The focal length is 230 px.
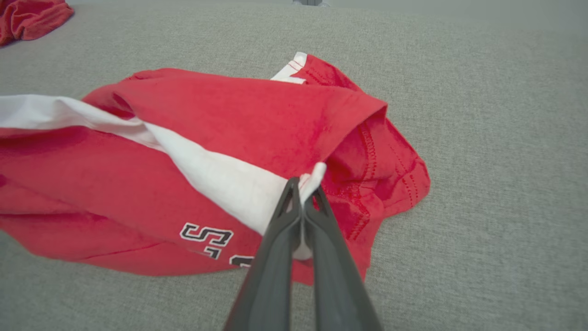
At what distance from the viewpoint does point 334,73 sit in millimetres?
185

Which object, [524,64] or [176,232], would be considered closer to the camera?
[176,232]

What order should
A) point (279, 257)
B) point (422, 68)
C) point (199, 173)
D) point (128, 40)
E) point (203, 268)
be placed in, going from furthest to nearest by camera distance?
point (128, 40) > point (422, 68) > point (203, 268) > point (199, 173) > point (279, 257)

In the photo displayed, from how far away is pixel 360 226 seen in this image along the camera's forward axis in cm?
12.0

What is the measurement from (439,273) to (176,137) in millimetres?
165

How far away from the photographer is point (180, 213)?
0.120 meters

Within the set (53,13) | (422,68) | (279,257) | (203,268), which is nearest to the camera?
(279,257)

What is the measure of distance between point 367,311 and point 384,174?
8.7cm

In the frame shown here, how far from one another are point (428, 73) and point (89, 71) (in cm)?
35.3

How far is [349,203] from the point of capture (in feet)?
0.395

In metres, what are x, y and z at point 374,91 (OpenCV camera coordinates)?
(0.070, -0.064, 0.197)

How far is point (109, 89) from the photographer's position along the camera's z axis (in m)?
0.140

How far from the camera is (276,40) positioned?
24.5cm

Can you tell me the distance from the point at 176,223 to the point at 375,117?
0.396ft

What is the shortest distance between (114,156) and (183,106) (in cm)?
5.6

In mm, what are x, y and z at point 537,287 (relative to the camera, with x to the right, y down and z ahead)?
(140, 70, 122)

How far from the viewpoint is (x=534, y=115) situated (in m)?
0.180

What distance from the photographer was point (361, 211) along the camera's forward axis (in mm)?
120

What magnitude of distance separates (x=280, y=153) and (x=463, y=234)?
123 mm

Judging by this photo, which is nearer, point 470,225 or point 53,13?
point 470,225

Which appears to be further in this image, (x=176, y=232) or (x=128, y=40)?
(x=128, y=40)

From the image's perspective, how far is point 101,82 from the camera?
0.750ft

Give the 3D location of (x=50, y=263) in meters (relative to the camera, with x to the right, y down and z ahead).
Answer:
(-0.169, 0.068, 0.148)
